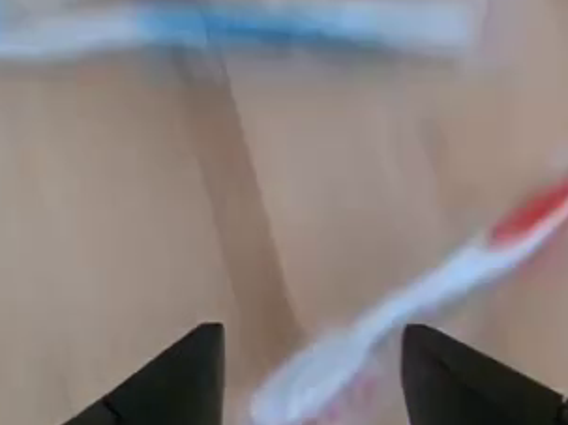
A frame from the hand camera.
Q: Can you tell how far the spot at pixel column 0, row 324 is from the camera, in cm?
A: Roughly 16.0 centimetres
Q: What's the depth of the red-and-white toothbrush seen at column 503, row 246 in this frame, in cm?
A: Roughly 15.8 centimetres
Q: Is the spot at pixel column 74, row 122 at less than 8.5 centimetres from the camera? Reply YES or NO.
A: NO
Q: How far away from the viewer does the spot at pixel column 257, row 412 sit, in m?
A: Roughly 0.157 metres
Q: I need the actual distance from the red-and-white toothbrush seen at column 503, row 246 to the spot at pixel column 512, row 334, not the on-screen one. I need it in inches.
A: Roughly 0.9 inches
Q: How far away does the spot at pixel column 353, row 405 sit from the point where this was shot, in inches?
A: Roughly 6.2 inches
